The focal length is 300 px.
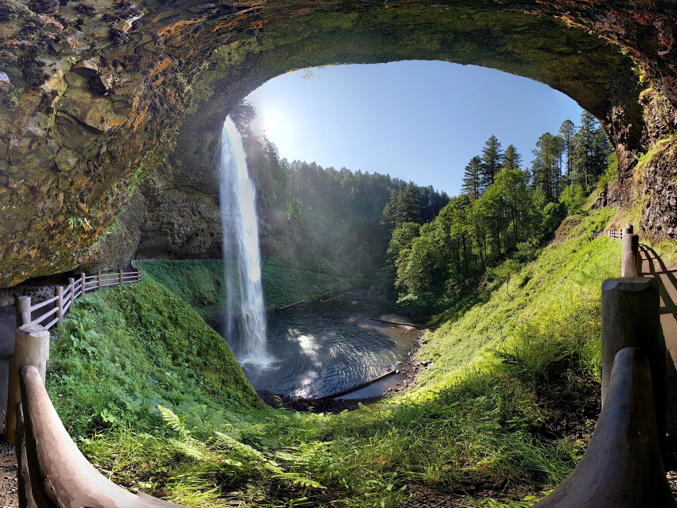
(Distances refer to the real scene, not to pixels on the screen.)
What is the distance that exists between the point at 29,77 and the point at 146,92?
72.7 inches

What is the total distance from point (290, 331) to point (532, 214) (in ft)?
61.8

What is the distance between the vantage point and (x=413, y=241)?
24.0 meters

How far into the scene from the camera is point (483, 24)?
27.9 ft

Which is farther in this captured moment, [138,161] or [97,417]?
[138,161]

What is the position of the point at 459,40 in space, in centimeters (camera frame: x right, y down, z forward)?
(371, -654, 929)

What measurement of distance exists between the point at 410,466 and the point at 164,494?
6.98 ft

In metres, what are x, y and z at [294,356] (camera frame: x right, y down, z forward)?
(-2.21, 5.12, 15.01)

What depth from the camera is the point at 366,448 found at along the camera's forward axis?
3204mm

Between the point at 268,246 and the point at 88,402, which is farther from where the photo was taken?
the point at 268,246

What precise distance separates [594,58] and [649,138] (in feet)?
10.7

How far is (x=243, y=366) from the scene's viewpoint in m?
13.9

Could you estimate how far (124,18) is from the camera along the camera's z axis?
149 inches

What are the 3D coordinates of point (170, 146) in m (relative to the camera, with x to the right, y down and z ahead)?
(-4.66, -2.96, 8.29)

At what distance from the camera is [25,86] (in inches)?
148

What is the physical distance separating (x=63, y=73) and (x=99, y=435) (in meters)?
4.61

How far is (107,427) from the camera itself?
12.7 ft

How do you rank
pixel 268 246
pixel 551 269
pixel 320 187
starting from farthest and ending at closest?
pixel 320 187, pixel 268 246, pixel 551 269

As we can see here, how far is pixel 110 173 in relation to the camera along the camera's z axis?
583 cm

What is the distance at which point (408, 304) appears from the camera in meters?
24.2

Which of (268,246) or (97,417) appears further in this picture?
(268,246)

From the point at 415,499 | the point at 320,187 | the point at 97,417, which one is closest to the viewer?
the point at 415,499

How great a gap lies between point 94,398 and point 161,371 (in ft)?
9.15
